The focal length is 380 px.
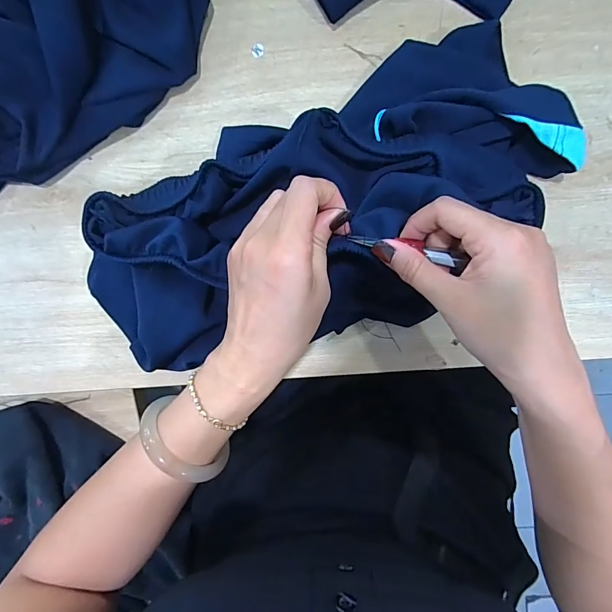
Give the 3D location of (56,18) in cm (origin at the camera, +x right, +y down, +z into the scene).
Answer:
(-19.5, -22.5, 29.5)

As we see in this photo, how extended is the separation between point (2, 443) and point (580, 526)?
1.585 feet

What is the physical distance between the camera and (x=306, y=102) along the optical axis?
13.51 inches

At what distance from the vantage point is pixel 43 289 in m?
0.36

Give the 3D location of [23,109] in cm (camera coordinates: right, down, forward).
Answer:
(-23.8, -16.5, 31.8)

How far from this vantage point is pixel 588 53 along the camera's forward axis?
32.4cm

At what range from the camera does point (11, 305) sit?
36.9 centimetres

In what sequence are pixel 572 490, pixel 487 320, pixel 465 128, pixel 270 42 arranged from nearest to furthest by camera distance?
pixel 487 320
pixel 572 490
pixel 465 128
pixel 270 42

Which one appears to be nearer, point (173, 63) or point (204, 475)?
point (204, 475)

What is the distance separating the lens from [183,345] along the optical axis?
1.055ft

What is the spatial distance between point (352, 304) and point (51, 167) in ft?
0.98

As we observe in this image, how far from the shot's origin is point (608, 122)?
1.075ft

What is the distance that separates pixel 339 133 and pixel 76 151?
0.792 feet

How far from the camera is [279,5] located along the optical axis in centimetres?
33.4

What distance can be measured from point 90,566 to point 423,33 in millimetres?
487

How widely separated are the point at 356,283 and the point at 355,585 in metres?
0.21

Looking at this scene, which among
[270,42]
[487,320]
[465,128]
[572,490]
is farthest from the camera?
[270,42]

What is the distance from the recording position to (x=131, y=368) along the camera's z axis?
369mm

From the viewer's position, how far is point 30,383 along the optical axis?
377mm

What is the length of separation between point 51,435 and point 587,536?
46.1 cm

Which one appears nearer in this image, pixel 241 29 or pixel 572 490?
pixel 572 490

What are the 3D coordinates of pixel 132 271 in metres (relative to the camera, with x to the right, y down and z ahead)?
(-0.146, -0.029, 0.318)

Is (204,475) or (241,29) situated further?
(241,29)
